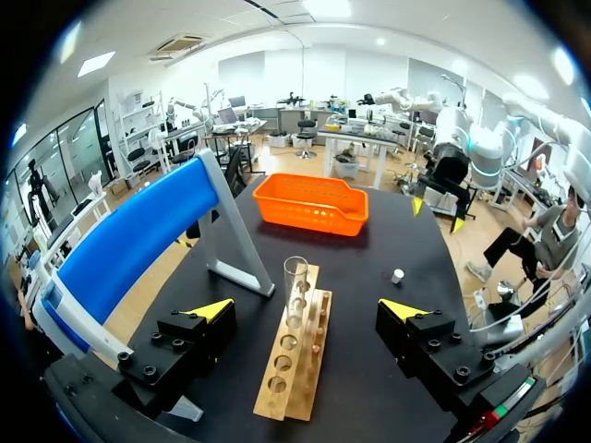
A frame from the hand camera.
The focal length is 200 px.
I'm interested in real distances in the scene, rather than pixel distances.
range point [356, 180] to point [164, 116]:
14.5ft.
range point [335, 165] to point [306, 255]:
7.2ft.
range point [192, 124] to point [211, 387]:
12.1ft.
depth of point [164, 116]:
10.1ft.
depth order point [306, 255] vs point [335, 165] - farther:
Point [335, 165].
